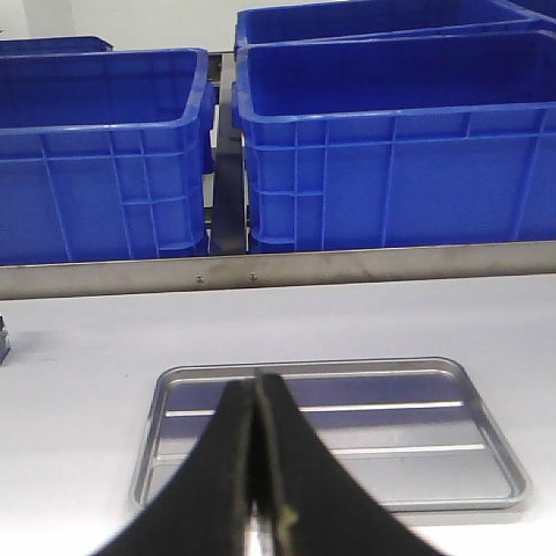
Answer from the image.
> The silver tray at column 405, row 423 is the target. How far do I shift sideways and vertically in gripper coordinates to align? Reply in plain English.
The alignment correction needed for the silver tray at column 405, row 423 in gripper coordinates is 10.7 cm to the right and 17.1 cm down.
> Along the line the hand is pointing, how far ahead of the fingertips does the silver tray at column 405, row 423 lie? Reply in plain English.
Measured along the approach axis, the fingertips are short of the silver tray at column 405, row 423 by 23.7 cm.
